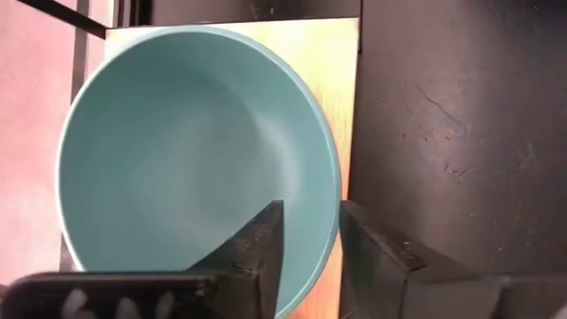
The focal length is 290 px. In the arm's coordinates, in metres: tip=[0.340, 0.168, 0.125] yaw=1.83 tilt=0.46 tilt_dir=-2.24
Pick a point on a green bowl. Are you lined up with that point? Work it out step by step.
Green bowl: at (198, 138)
Where the gripper would land: (343, 189)
Offset right in the picture ≈ -0.084 m
Offset up in the picture ≈ 0.036 m
Picture right, in the arm's axes = (cos(yaw), sin(yaw)) = (cos(1.83), sin(1.83)) = (-0.256, 0.967)
Picture up, in the arm's axes = (-sin(yaw), cos(yaw)) = (-0.967, -0.256)
Move = offset right × picture right + offset up × picture up = -0.084 × (-0.256, 0.967) + 0.036 × (-0.967, -0.256) = (-0.013, -0.090) m
Goal = tip + move = (0.340, 0.168) + (-0.013, -0.090) = (0.327, 0.078) m
Distance to move = √((-0.013)² + (-0.090)²) = 0.091 m
Lined up (within 0.02 m)? 0.091 ≥ 0.02, so no
